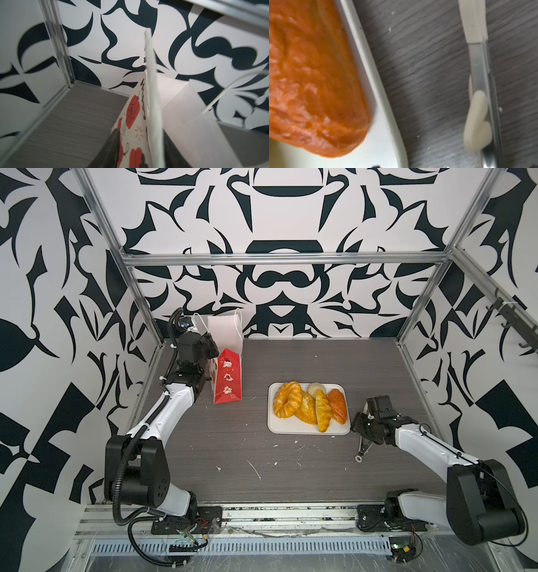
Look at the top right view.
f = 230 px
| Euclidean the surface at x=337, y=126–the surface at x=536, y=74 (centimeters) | 9.7 |
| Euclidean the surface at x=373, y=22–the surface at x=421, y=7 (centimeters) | 3.0 |
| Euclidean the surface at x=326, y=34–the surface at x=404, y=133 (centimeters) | 6.3 |
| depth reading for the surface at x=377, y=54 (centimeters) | 13.5 |
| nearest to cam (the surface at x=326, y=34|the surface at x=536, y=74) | surface at x=536, y=74 |
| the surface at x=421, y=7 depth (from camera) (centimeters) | 11.8 |
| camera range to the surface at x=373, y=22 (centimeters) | 13.2 |
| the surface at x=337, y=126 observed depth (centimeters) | 12.1 |
